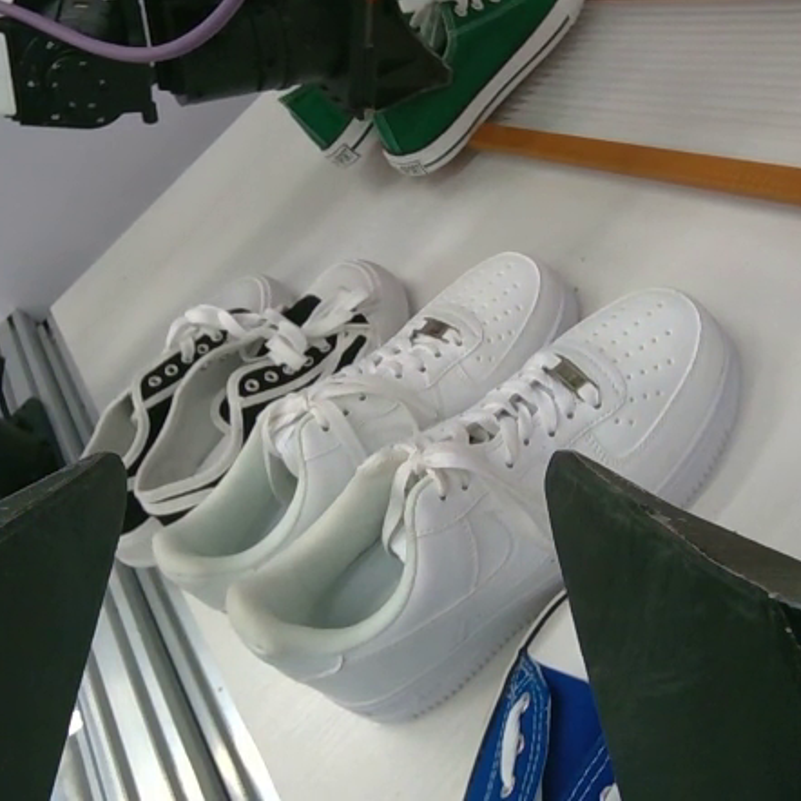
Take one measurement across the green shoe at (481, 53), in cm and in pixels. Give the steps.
Actual size ≈ 8.5 cm
Edges: (435, 11), (515, 85)
Apparent size = sqrt((515 - 435)^2 + (85 - 11)^2) = 109 px
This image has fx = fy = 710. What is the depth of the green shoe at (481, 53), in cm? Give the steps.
Depth = focal length * actual size / apparent size = 710 * 8.5 / 109 = 55.4 cm
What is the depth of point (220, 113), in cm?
90.1
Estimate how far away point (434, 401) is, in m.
0.384
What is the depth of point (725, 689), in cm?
8.1
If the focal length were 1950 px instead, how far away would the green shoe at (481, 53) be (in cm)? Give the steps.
Depth = focal length * actual size / apparent size = 1950 * 8.5 / 109 = 152.1 cm
